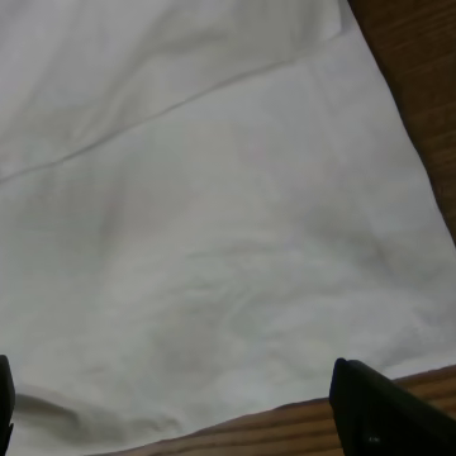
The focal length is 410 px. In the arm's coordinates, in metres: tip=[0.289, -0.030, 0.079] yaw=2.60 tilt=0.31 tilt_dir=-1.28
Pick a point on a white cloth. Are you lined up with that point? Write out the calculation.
White cloth: pixel (212, 253)
Going straight down, the gripper lands at: (229, 261)
Gap right in the image ≈ -0.007 m
Gap up in the image ≈ 0.003 m
Image right, in the arm's axes = (cos(yaw), sin(yaw)) = (cos(2.60), sin(2.60)) = (-0.857, 0.516)
Image up, in the arm's axes = (-sin(yaw), cos(yaw)) = (-0.516, -0.857)
Move = gap right × image right + gap up × image up = -0.007 × (-0.857, 0.516) + 0.003 × (-0.516, -0.857) = (0.004, -0.006) m
New position = tip + move = (0.289, -0.030) + (0.004, -0.006) = (0.293, -0.036) m
Distance to move = √(0.004² + (-0.006)²) = 0.007 m
Lined up (within 0.02 m)? 0.007 < 0.02, so yes
